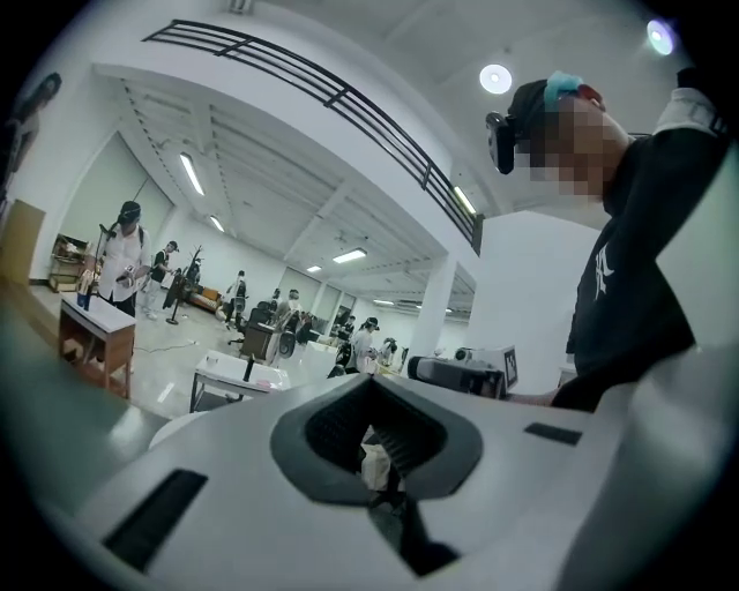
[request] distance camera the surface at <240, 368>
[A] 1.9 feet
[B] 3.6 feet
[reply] B
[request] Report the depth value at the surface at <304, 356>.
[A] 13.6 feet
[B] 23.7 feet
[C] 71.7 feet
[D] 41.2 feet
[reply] A
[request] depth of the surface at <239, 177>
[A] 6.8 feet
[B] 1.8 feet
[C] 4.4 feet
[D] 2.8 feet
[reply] A
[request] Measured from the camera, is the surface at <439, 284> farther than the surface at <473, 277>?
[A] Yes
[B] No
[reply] B
